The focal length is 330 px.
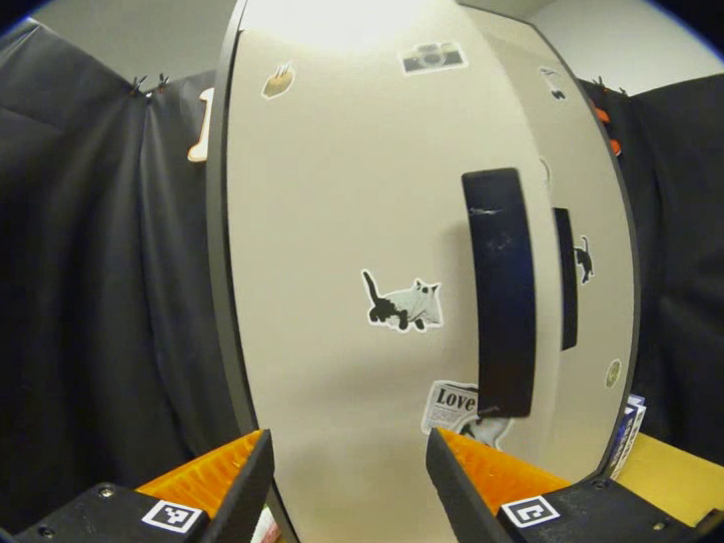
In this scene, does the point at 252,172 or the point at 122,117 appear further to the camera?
the point at 122,117

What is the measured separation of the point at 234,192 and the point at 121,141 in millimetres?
760

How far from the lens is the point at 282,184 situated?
227mm

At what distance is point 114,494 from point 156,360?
0.781m

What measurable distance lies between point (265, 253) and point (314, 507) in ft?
0.885

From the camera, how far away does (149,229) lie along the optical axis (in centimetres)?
70.5

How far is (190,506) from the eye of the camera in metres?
0.060

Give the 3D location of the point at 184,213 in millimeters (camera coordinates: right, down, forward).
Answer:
(-454, -178, 727)

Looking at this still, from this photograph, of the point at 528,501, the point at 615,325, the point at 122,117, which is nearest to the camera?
the point at 528,501

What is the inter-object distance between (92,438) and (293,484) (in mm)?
521

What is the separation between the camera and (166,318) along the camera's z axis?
2.263 ft

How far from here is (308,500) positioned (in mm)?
224

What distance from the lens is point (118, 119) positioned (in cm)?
59.8

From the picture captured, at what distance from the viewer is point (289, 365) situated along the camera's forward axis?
0.225 metres

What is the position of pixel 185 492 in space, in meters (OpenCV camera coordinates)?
(-0.056, 0.079, 0.067)

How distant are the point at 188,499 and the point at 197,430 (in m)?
0.804

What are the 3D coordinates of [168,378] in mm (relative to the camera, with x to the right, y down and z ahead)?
(-492, 300, 666)

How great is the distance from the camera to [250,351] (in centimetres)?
23.5

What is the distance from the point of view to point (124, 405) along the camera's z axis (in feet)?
1.672

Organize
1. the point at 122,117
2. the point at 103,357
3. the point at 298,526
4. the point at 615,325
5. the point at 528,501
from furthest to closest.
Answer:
1. the point at 122,117
2. the point at 103,357
3. the point at 615,325
4. the point at 298,526
5. the point at 528,501

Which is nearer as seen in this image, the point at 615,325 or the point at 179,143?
the point at 615,325

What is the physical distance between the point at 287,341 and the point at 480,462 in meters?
0.165

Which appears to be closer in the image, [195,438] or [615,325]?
[615,325]
